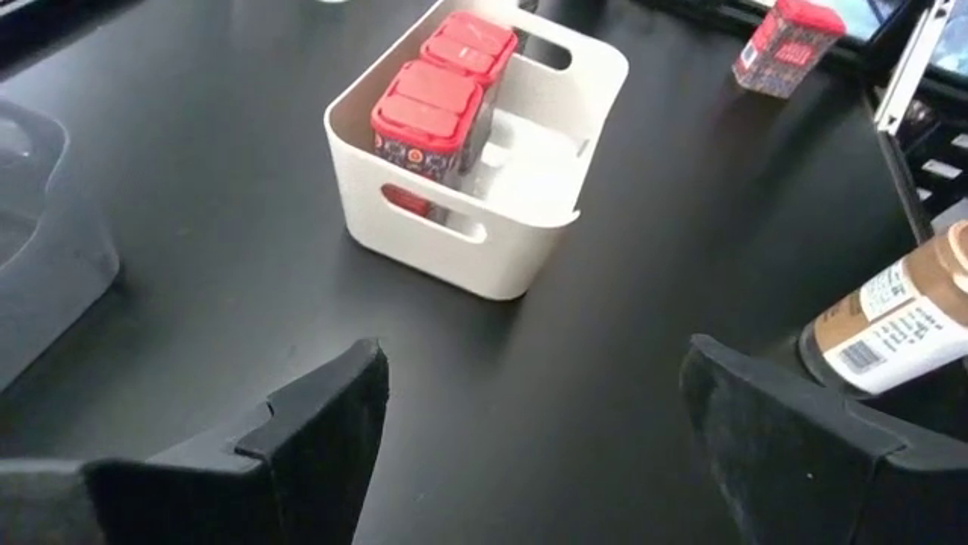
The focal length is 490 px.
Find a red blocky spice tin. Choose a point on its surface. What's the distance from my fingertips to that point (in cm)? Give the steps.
Where the fingertips would meet: at (534, 363), depth: about 11.0 cm
Red blocky spice tin: at (428, 105), depth: about 25.9 cm
Ahead = object depth - fingertip depth = 25.9 - 11.0 = 14.9 cm
Right of the fingertips: about -4.2 cm
Down from the fingertips: about -11.0 cm
Total distance = sqrt(ahead^2 + right^2 + down^2) = sqrt(14.9^2 + (-4.2)^2 + (-11.0)^2) = 19.0 cm
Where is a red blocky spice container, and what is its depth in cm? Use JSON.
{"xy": [802, 28], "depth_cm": 48.0}
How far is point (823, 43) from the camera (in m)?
0.491
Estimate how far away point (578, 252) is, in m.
0.340
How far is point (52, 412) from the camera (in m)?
0.216
